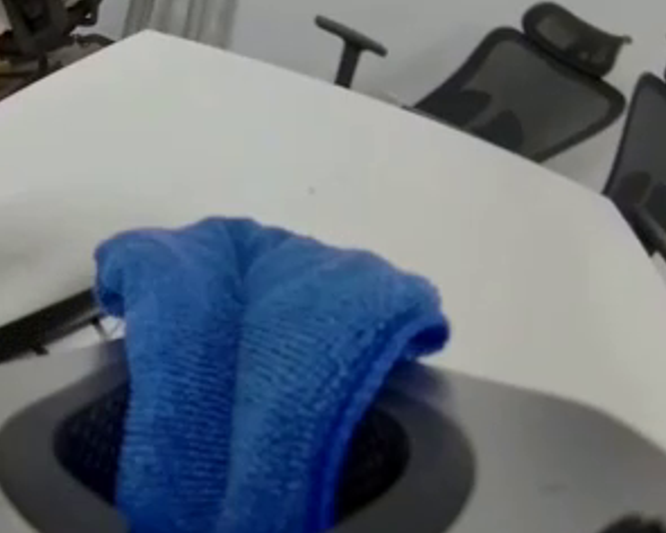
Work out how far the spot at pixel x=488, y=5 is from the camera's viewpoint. 45.1 in
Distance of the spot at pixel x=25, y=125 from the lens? 7.1 in
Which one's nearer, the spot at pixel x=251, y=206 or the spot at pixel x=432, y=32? The spot at pixel x=251, y=206
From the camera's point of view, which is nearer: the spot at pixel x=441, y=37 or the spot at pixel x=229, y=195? The spot at pixel x=229, y=195
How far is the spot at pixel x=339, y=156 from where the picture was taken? 12.2 in
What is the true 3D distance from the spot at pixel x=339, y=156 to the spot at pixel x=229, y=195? 4.9 in
